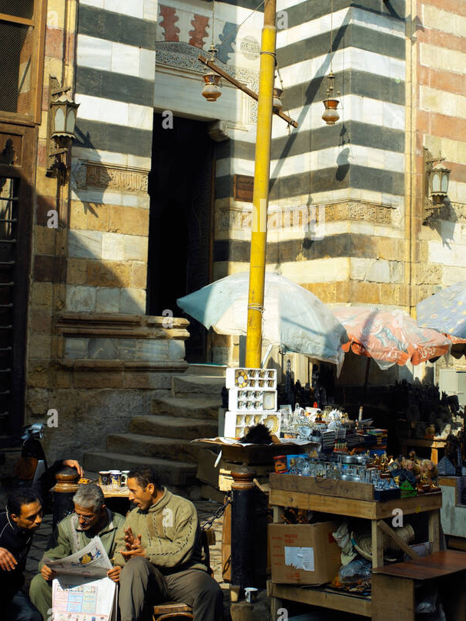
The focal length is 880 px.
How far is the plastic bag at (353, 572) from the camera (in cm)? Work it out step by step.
Opposite edges: (338, 573), (371, 567)
Physical span ≈ 24.0 cm
Span in pixels = sqrt((371 - 338)^2 + (573 - 567)^2) = 34 px
Distance from the camera = focal length * physical span / span in pixels = 880 * 24.0 / 34 = 621.2 cm
